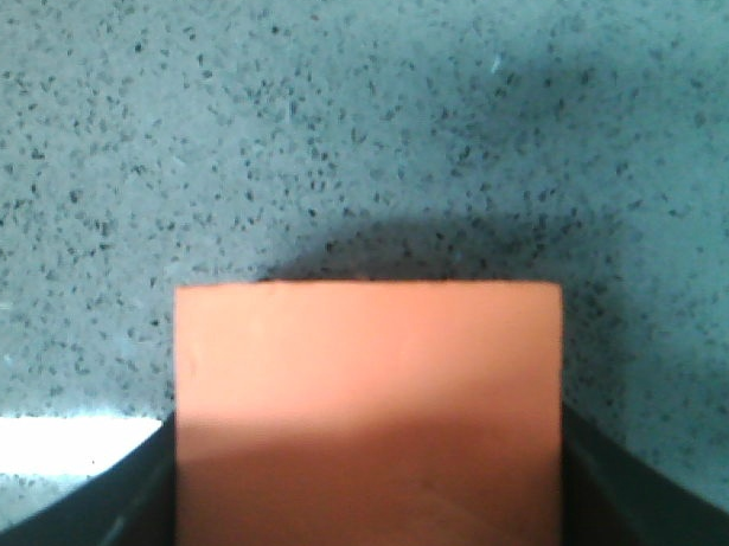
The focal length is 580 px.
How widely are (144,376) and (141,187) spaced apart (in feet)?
0.156

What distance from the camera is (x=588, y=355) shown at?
150 mm

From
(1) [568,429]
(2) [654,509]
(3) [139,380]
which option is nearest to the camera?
(2) [654,509]

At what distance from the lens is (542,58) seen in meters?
0.153

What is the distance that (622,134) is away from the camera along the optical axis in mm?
153

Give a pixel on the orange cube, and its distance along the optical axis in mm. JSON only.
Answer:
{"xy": [368, 406], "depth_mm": 88}

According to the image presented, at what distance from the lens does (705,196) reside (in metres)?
0.153

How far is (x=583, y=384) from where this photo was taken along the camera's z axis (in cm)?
15.0

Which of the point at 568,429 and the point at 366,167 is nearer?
the point at 568,429

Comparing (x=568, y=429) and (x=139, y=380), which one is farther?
(x=139, y=380)

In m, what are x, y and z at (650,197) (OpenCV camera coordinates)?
(0.074, -0.020, 0.152)

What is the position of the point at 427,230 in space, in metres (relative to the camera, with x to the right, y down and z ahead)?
(0.016, -0.011, 0.151)

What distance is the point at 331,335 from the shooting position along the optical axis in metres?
0.088

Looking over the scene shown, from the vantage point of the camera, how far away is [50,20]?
15.1 centimetres

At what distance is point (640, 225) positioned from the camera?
15.2 centimetres

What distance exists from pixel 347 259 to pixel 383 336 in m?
0.064

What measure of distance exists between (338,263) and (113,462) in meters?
0.074

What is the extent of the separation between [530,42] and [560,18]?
0.033ft
